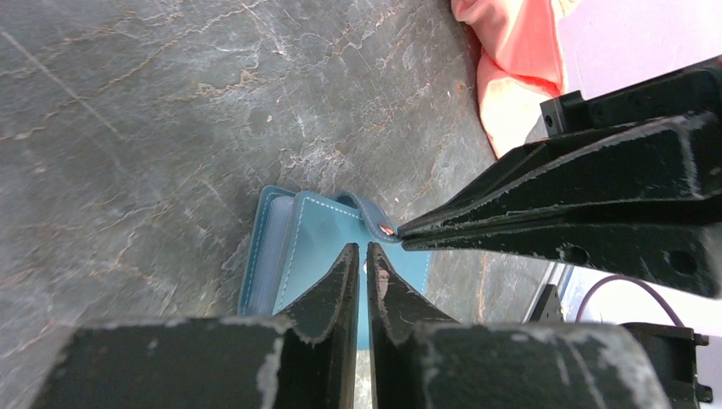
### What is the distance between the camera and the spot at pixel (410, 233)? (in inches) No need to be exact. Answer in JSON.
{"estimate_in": 7}

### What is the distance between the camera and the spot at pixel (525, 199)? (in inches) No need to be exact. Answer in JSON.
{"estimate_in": 5}

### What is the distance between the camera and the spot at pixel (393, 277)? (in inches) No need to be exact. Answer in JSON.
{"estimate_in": 4}

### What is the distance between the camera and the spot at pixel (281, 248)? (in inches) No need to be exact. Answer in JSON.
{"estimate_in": 6}

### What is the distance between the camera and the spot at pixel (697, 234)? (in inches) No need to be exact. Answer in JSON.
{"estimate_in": 4}

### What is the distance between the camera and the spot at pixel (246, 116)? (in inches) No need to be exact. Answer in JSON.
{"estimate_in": 7}

